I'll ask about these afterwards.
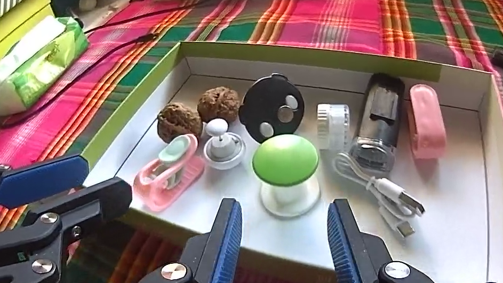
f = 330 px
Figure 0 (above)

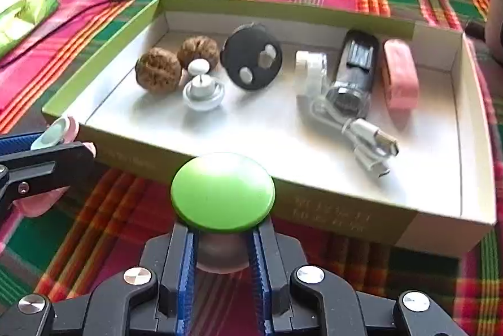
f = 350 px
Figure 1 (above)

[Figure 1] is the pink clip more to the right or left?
right

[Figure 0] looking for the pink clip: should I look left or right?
left

